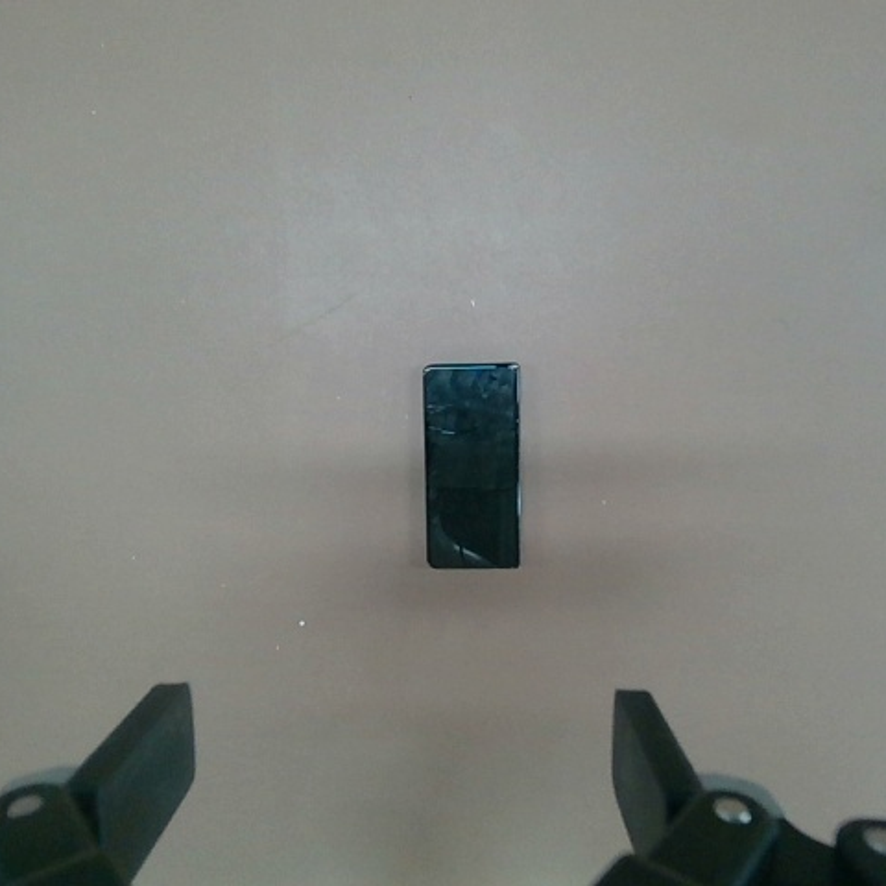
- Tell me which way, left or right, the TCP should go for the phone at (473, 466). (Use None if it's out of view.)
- right
